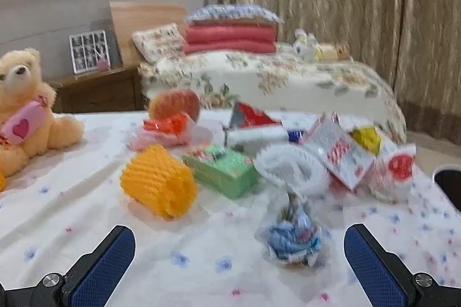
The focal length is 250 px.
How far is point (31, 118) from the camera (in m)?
0.304
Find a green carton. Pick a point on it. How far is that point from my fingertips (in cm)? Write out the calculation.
Where the fingertips would meet: at (237, 220), depth: about 13.1 cm
Green carton: at (228, 171), depth: about 27.4 cm
Ahead = object depth - fingertip depth = 27.4 - 13.1 = 14.3 cm
Right of the fingertips: about -1.0 cm
Down from the fingertips: about -1.6 cm
Total distance = sqrt(ahead^2 + right^2 + down^2) = sqrt(14.3^2 + (-1.0)^2 + (-1.6)^2) = 14.4 cm
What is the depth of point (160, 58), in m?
1.497
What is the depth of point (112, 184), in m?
0.293
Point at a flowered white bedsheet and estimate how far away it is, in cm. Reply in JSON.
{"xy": [281, 81], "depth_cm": 108.2}
